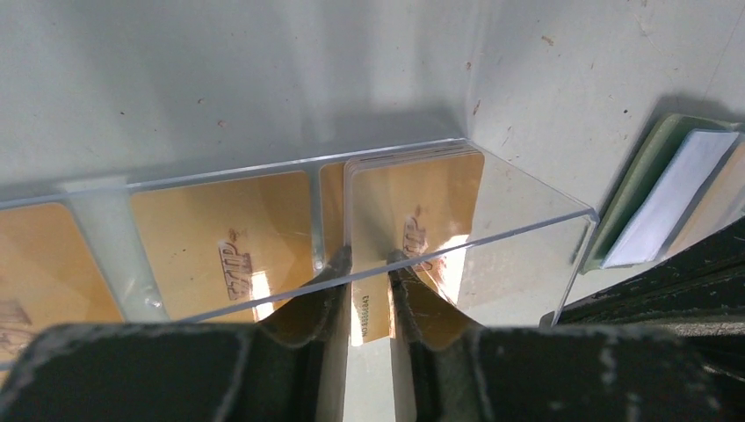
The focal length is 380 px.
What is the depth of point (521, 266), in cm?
21.7
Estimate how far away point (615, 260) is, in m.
0.242
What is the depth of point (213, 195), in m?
0.120
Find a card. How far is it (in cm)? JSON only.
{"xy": [223, 229], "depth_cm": 12.7}
